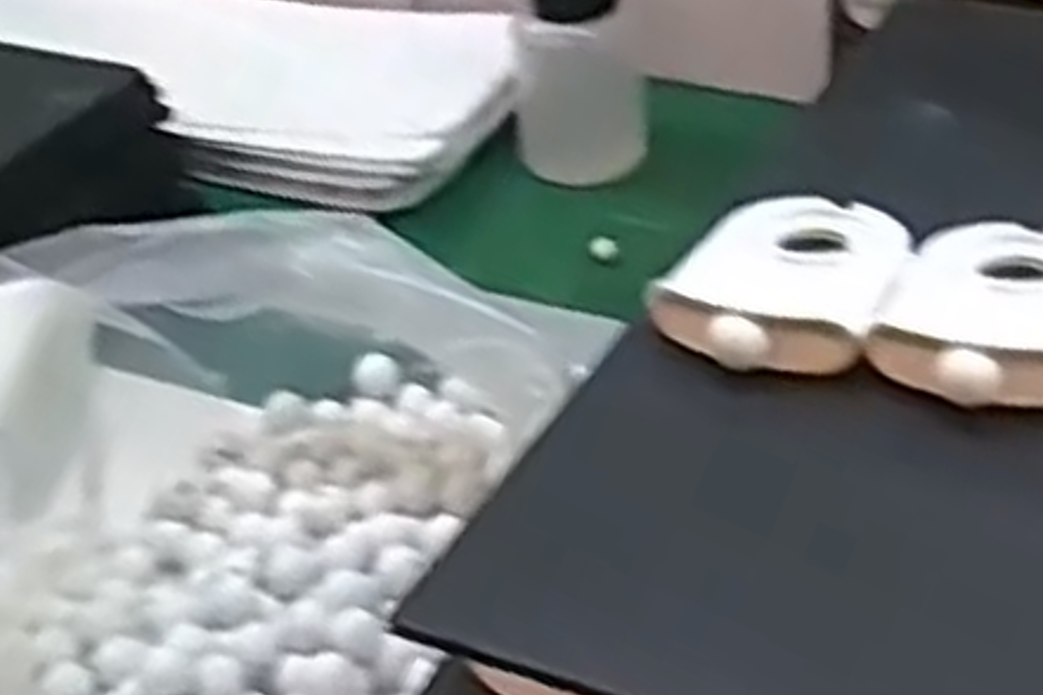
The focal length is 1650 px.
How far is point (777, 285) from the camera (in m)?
0.459
